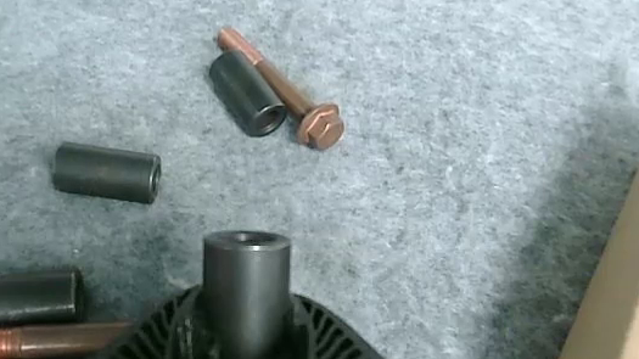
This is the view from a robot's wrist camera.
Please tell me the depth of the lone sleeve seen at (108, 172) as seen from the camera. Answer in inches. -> 7.2 in.
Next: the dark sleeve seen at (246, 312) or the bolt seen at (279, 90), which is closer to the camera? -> The dark sleeve sits closer.
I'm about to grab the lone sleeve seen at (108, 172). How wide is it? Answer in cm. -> Just about 1.7 cm.
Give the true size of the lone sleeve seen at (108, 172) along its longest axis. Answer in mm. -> I'd say 35 mm.
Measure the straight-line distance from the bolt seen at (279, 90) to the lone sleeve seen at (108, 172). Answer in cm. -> I'd say 7.6 cm.
